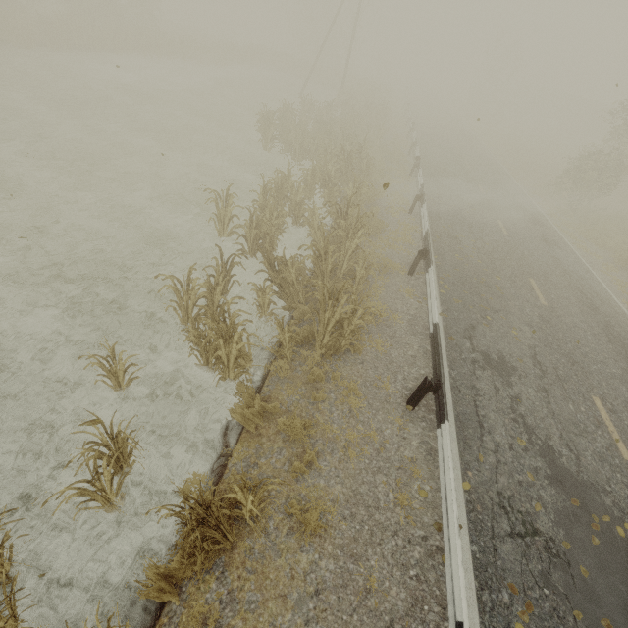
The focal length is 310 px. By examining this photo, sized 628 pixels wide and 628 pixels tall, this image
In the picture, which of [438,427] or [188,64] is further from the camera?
[188,64]

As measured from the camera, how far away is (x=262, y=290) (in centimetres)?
728

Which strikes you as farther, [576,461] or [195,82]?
[195,82]

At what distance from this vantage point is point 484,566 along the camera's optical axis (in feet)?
14.6

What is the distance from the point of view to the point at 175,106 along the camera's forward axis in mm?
19703

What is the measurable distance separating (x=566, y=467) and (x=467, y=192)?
15137 millimetres

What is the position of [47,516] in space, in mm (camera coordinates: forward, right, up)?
(4363, -3702, -2816)

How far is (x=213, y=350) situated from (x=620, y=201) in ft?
110

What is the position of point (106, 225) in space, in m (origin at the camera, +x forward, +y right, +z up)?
(9.59, -6.34, 2.71)

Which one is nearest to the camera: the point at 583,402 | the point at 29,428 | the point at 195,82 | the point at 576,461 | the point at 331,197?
the point at 29,428

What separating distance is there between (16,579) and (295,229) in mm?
10443

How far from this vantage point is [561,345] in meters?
8.57

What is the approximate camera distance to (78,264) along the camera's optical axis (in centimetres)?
810

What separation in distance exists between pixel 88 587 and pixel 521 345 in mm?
9663

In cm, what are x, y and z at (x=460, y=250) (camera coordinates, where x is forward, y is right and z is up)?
(1172, 547, 236)

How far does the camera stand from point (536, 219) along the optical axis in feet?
54.1

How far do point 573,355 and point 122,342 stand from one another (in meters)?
11.1

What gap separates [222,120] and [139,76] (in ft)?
30.3

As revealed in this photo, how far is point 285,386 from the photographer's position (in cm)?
619

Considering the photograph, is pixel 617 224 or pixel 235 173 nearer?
pixel 235 173

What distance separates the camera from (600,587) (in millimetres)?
4508

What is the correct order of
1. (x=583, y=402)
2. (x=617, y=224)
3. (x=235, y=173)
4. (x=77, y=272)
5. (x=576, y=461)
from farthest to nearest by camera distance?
(x=617, y=224) > (x=235, y=173) > (x=77, y=272) > (x=583, y=402) > (x=576, y=461)
